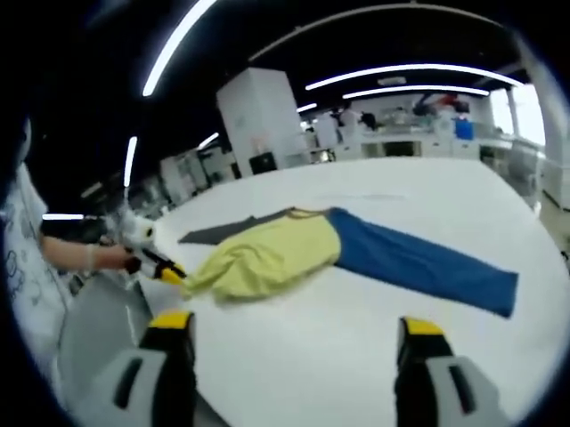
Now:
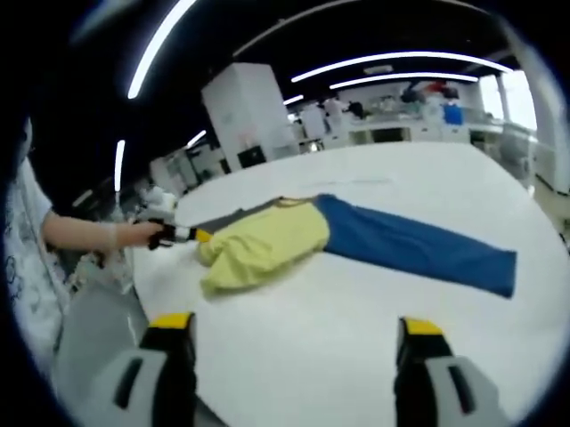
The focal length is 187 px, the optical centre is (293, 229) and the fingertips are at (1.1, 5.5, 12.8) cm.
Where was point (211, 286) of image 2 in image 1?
[222, 293]
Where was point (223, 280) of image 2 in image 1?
[234, 289]
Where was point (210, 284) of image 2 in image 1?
[222, 291]
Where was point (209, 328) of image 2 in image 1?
[218, 334]
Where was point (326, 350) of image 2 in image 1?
[332, 360]
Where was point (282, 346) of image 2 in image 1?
[291, 355]
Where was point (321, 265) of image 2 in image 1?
[331, 279]
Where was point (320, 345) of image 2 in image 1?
[326, 355]
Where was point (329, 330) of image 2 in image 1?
[337, 342]
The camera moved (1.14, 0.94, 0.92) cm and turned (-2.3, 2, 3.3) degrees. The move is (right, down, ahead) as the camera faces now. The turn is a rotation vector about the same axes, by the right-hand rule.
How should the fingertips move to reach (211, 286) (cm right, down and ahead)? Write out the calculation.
Match in image 1: (222, 293)
Lens distortion: small
Corrected for the turn = (222, 293) rotated by (2.3, -2, -3.3) degrees = (219, 290)
Parallax in x = 219 - 211 = 8 px, too small to triangulate
Estimated depth: about 28.1 cm
Right of the camera: about -13.7 cm
Down from the camera: about 9.6 cm
Offset = (right, down, depth) - fingertips = (-13.7, 9.6, 28.1) - (1.1, 5.5, 12.8) = (-14.8, 4.1, 15.3) cm
Is that point where the fingertips would close? no
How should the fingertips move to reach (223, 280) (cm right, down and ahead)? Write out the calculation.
Match in image 1: (234, 289)
Lens distortion: small
Corrected for the turn = (234, 289) rotated by (2.3, -2, -3.3) degrees = (231, 285)
Parallax in x = 231 - 223 = 8 px, too small to triangulate
Estimated depth: about 27.6 cm
Right of the camera: about -11.2 cm
Down from the camera: about 8.2 cm
Offset = (right, down, depth) - fingertips = (-11.2, 8.2, 27.6) - (1.1, 5.5, 12.8) = (-12.3, 2.7, 14.8) cm
Is that point where the fingertips would close? no
